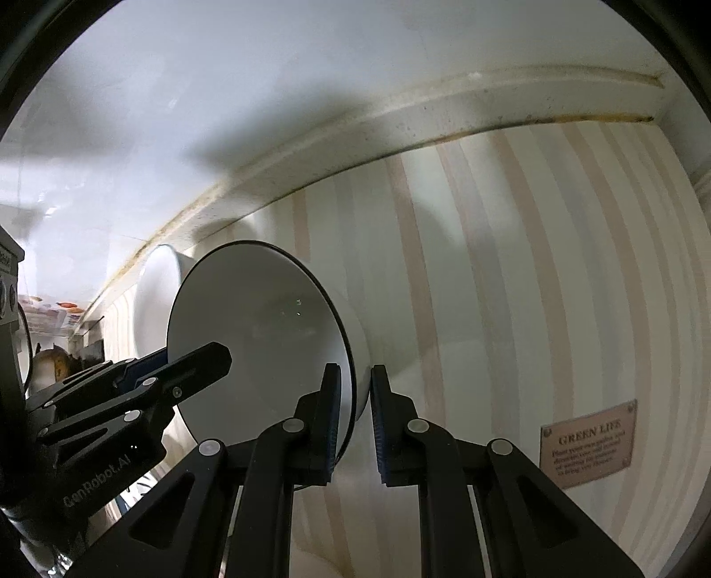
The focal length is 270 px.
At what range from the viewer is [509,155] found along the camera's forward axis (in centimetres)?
14.2

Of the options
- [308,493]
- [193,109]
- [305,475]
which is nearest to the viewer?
[305,475]

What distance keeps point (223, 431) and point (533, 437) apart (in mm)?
181

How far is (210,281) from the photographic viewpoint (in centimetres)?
13.0

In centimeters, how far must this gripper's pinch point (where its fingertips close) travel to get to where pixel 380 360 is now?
4.1

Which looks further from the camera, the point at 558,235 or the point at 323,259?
the point at 323,259

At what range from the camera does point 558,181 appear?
127 mm

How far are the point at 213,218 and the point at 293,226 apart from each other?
86 mm

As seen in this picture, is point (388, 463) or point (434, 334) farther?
point (434, 334)

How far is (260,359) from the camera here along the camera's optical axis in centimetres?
15.6

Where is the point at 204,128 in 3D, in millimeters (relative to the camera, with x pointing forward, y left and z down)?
(132, 98, -112)

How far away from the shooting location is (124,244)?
9.35 inches

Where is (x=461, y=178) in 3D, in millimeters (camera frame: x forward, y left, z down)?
(156, -69, -80)

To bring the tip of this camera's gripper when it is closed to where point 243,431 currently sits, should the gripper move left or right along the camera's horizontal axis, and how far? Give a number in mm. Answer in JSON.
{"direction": "left", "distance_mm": 68}

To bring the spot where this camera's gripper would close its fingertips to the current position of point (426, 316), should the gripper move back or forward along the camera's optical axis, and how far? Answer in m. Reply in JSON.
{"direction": "forward", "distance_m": 0.029}

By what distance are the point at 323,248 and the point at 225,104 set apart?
0.400ft

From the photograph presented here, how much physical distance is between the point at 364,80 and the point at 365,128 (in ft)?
0.113

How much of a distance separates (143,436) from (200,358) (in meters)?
0.052

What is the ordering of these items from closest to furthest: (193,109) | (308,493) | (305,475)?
(305,475) → (193,109) → (308,493)

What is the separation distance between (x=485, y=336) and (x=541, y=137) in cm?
14.5

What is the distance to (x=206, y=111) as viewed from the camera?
118mm

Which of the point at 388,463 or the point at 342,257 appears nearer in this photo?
the point at 388,463

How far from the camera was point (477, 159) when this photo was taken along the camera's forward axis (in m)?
0.151

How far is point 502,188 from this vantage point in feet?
0.471

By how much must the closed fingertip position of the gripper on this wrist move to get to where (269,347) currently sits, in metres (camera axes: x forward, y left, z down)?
(0.027, 0.052, -0.010)

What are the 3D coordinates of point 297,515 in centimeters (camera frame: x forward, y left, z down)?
(18.0, 4.9, 18.4)

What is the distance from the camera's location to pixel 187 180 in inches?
6.94
